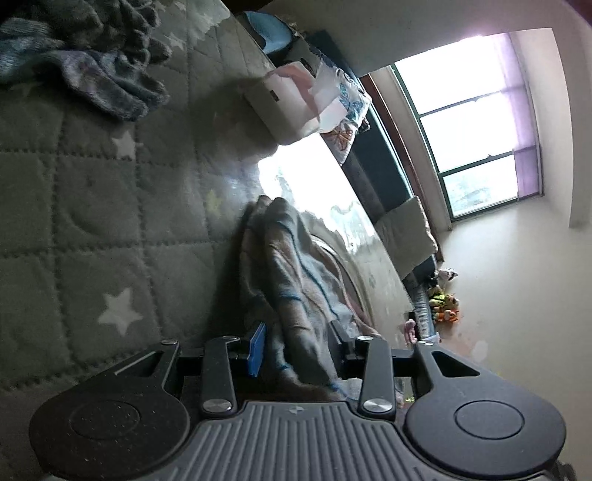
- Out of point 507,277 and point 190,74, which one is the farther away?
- point 507,277
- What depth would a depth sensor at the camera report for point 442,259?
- 2.76 m
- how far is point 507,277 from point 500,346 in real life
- 0.74 m
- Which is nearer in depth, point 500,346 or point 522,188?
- point 500,346
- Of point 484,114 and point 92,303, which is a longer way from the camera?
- point 484,114
